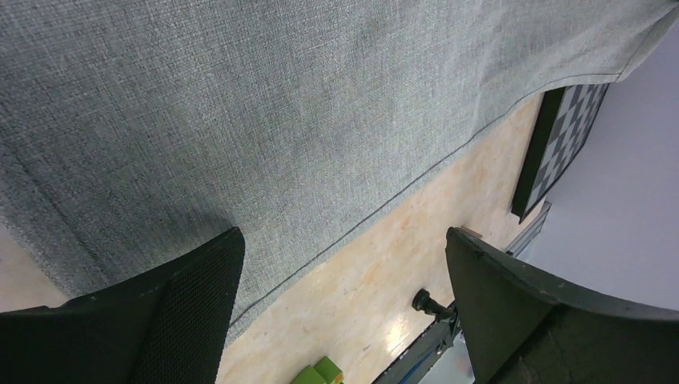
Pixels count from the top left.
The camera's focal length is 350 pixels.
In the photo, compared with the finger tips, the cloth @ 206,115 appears higher.
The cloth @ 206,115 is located 7.3 cm from the end effector's fingertips.
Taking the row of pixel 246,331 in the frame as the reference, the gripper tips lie above it.
